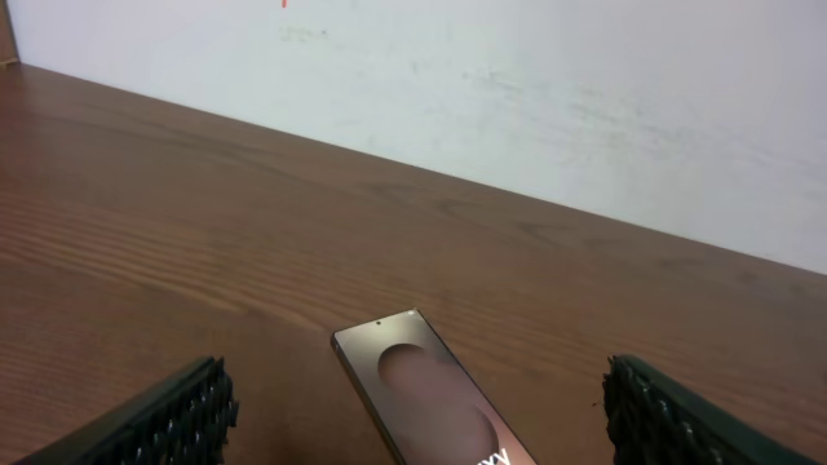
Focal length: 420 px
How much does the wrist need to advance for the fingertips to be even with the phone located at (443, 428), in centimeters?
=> 11.1 centimeters.
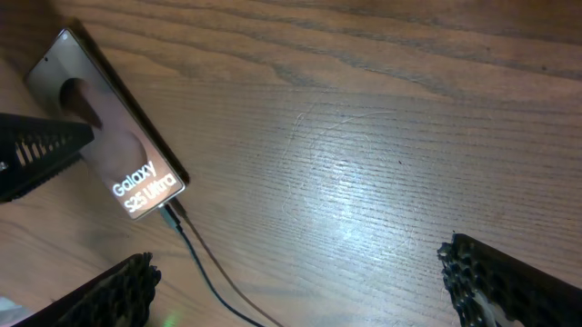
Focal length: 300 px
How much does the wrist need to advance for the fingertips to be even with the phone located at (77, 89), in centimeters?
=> 18.8 centimeters.
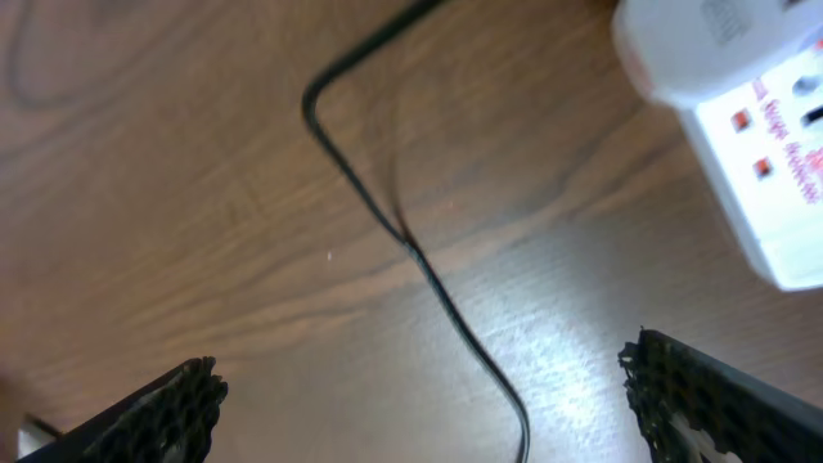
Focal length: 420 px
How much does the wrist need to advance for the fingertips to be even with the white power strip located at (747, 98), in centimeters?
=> 10.3 centimeters.
